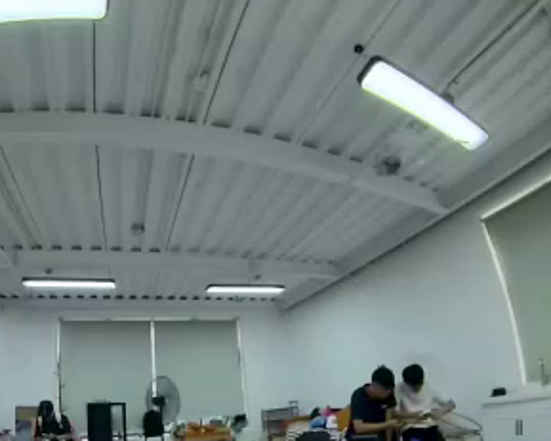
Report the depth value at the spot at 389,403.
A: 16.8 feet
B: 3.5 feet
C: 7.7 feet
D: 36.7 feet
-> C
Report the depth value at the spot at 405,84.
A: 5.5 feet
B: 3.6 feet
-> A
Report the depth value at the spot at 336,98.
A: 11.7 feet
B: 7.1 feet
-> B
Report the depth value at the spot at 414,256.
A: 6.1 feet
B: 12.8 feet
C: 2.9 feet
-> B
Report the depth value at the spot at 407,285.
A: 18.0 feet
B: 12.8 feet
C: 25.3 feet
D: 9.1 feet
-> B
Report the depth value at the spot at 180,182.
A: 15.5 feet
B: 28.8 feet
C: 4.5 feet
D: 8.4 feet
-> D
